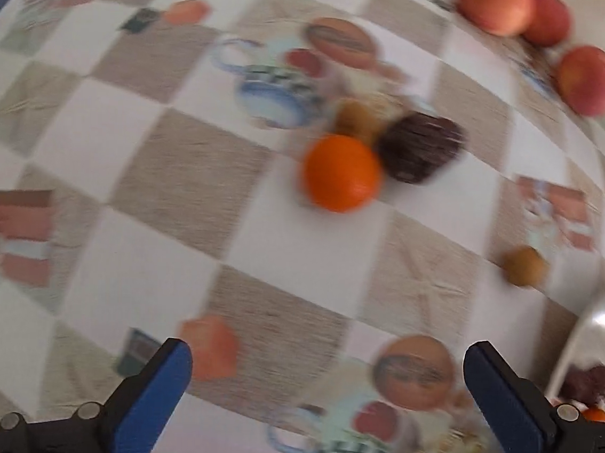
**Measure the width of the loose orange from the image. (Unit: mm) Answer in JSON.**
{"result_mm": 36}

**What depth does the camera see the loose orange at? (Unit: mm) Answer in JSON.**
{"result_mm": 133}

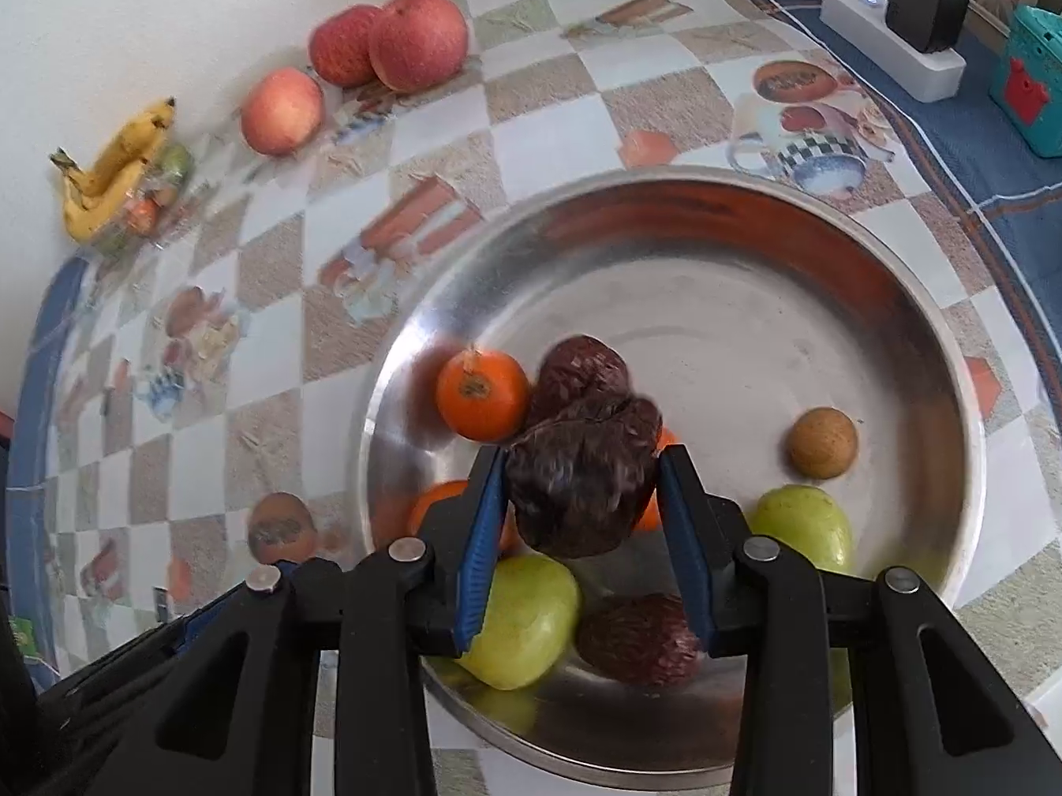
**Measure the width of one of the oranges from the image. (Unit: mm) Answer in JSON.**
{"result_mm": 36}

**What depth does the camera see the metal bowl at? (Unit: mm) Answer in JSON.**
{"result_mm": 195}

